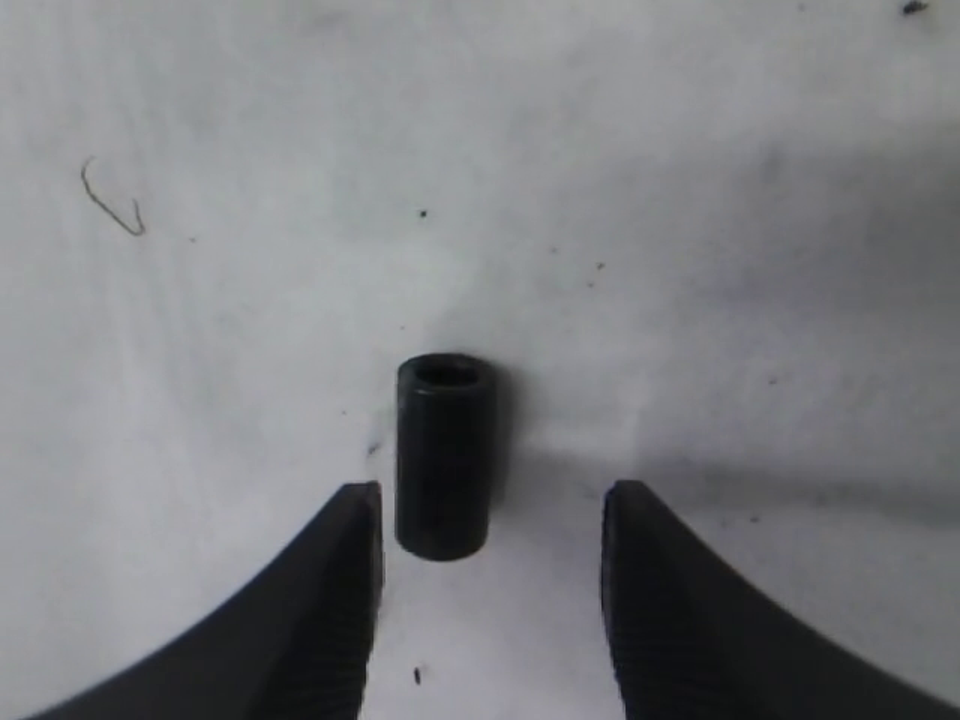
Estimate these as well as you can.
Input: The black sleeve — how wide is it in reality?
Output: roughly 1.8 cm
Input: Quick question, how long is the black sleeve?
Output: roughly 3.7 cm
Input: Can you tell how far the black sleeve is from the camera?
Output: roughly 12.7 cm
